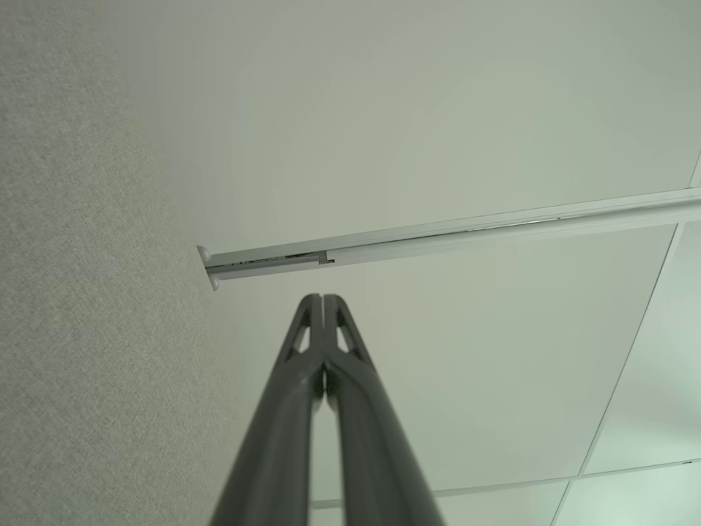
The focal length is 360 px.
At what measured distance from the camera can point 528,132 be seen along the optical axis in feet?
2.283

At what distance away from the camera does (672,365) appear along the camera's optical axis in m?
0.944

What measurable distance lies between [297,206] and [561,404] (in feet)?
2.998

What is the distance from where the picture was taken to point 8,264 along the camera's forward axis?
0.155m

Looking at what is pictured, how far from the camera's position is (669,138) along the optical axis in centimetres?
67.9

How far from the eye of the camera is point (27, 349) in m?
0.156

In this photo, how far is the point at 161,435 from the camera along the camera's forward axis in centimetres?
25.0

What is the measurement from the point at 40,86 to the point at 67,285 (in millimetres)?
119

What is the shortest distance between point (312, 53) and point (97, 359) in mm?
584

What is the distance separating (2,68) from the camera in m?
0.171

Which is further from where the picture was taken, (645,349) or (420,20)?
(645,349)

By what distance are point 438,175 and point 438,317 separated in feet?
1.146

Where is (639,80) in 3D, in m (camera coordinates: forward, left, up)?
(0.631, -0.494, 0.313)

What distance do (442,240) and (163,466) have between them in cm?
66.0

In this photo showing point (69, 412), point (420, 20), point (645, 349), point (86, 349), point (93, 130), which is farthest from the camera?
point (645, 349)

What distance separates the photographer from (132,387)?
0.227 m

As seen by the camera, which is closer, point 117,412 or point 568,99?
point 117,412

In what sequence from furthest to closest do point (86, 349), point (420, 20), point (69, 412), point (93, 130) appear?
point (420, 20), point (93, 130), point (86, 349), point (69, 412)

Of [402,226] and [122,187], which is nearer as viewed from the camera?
[122,187]

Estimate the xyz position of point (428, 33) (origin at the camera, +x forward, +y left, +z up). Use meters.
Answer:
(0.610, -0.129, 0.379)

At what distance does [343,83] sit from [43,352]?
0.606 m

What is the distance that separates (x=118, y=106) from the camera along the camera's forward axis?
28.5 cm

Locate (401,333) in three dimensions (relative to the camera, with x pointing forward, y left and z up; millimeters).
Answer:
(909, -128, -180)
